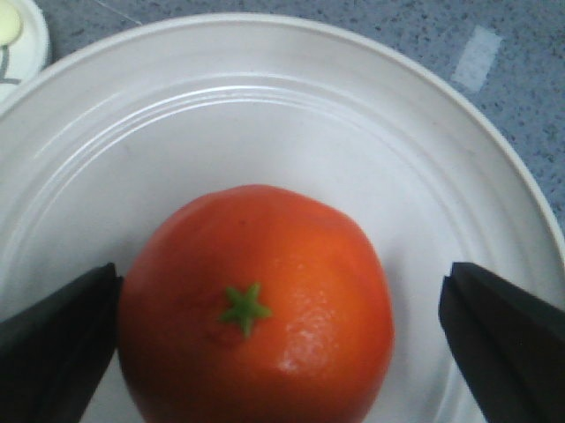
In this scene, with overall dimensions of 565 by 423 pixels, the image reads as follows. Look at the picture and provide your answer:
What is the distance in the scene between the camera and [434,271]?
154mm

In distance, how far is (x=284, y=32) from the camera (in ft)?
0.48

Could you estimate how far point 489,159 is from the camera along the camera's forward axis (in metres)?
0.16

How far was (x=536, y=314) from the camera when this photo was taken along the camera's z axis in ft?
0.28

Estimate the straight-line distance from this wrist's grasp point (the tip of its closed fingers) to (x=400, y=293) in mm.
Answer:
53

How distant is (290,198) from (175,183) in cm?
5.8

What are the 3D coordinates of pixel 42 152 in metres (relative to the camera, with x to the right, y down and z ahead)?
(-0.075, -0.013, 0.138)

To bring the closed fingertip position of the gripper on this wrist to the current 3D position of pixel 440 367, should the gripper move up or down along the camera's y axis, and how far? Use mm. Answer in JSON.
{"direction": "down", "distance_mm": 24}

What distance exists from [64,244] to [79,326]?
0.165ft

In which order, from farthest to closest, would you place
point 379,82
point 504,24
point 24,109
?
point 504,24 → point 379,82 → point 24,109

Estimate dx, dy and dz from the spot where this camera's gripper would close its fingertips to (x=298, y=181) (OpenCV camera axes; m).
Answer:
(0.006, -0.038, 0.039)

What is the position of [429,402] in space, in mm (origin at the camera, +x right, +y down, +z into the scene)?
(47, 67, 141)

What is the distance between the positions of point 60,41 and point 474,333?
0.17 m

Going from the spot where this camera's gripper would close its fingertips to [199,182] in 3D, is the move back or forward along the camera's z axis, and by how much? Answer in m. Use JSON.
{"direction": "forward", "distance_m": 0.034}

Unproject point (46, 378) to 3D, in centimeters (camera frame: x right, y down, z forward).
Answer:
(-4.5, 3.5, 8.4)

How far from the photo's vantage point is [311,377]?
8.5 centimetres

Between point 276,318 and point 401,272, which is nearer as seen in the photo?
point 276,318

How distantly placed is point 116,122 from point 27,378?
8.9 cm

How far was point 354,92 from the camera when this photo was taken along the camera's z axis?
0.515 feet

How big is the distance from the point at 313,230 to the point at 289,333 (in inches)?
0.94

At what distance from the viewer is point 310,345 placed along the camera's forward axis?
86 millimetres

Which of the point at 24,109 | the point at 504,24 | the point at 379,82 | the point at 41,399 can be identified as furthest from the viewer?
the point at 504,24

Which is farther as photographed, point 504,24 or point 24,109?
point 504,24

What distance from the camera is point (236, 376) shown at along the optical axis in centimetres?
8.3

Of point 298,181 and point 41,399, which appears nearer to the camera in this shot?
point 41,399

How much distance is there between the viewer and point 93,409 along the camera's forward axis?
0.416 feet
